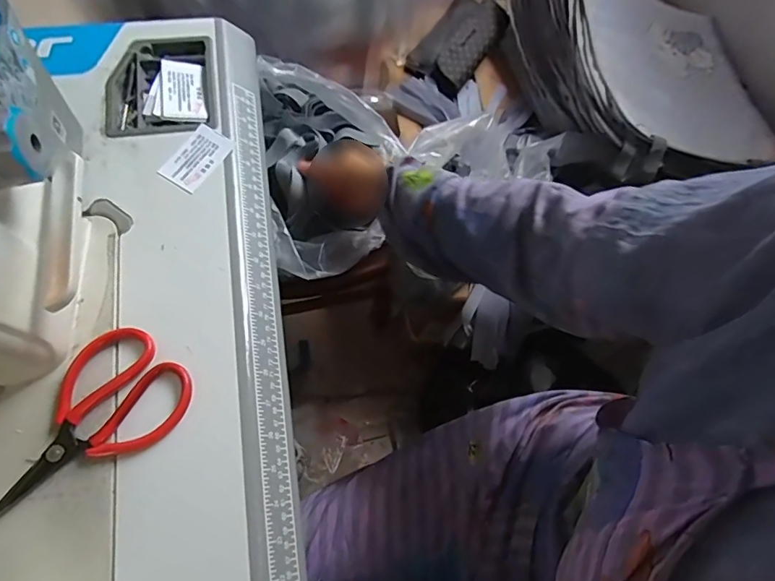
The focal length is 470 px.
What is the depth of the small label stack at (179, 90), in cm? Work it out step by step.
Edges: (142, 110), (207, 110)
True span ≈ 6.2 cm
Apparent span = 207 - 142 = 65 px
Depth = focal length · true span / apparent span = 470 · 6.2 / 65 = 44.8 cm
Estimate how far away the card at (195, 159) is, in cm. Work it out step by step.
Edges: (220, 133), (173, 183)
True span ≈ 6.2 cm
Apparent span = √((220 - 173)² + (183 - 133)²) = 69 px
Depth = focal length · true span / apparent span = 470 · 6.2 / 69 = 42.2 cm
